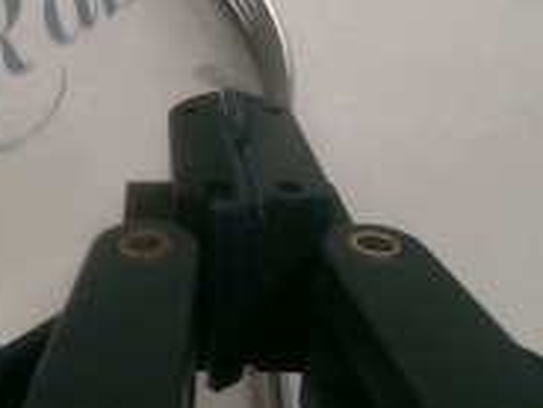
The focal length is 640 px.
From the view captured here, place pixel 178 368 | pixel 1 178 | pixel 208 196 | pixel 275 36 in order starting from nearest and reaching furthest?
pixel 178 368 → pixel 208 196 → pixel 1 178 → pixel 275 36

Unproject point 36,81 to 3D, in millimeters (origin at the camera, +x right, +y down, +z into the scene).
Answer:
(-47, -25, 124)

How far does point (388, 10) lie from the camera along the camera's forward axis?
0.150 m

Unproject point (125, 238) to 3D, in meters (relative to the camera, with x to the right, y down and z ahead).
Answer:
(-0.019, 0.004, 0.080)

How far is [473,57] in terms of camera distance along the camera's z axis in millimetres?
156

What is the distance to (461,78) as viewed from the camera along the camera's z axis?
155 millimetres

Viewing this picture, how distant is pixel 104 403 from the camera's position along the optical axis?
0.180 ft

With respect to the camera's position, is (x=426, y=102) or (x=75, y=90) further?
(x=426, y=102)

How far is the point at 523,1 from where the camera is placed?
0.532 feet

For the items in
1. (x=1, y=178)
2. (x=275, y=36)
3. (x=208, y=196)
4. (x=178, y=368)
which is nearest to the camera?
(x=178, y=368)

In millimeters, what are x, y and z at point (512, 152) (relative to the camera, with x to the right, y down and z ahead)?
(54, -12, 157)

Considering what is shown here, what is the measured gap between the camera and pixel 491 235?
15.3 cm

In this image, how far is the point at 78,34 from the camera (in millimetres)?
127

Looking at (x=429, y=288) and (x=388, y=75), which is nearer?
(x=429, y=288)

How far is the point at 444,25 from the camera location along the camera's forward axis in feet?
0.507

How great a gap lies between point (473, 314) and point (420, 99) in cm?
8.6

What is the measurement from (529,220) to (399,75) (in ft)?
0.147

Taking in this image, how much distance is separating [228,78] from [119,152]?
0.093ft

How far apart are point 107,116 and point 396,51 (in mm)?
67

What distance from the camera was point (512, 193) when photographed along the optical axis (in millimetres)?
156

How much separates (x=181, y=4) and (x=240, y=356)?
8.0cm

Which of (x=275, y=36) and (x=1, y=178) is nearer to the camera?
(x=1, y=178)
